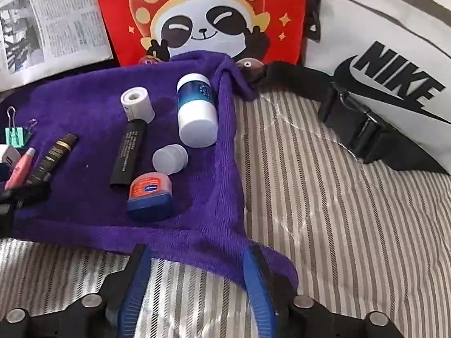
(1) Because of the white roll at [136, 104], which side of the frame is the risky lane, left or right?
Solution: Left.
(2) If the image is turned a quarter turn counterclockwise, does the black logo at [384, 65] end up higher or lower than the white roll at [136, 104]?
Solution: Higher.
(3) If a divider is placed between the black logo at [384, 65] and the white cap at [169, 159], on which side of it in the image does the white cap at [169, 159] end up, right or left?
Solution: Left.
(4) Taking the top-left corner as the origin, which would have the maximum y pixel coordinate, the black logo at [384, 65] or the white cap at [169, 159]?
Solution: The white cap.
